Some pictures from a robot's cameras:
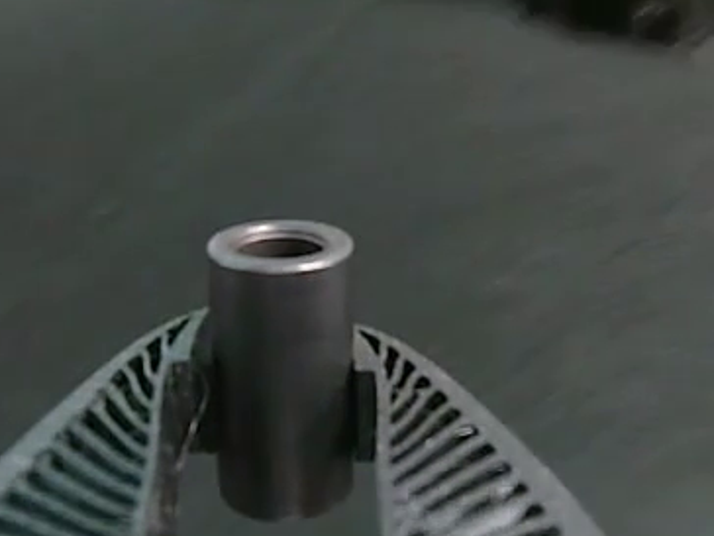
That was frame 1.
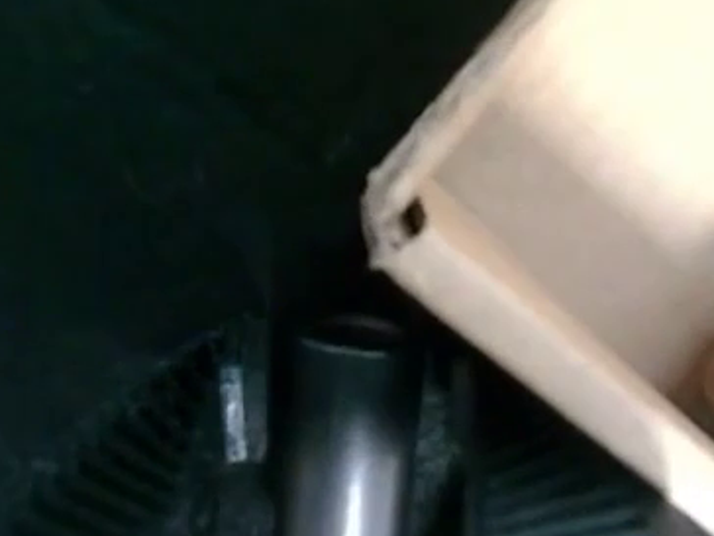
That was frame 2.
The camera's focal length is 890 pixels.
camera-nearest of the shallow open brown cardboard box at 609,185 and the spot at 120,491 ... the spot at 120,491
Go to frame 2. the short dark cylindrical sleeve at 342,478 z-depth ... 0.11 m
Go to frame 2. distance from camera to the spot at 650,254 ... 0.13 m
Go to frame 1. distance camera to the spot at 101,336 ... 0.29 m
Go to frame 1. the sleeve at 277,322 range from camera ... 0.12 m
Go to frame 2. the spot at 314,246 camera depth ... 0.12 m
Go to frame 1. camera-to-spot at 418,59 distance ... 0.42 m
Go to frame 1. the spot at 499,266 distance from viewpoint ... 0.32 m
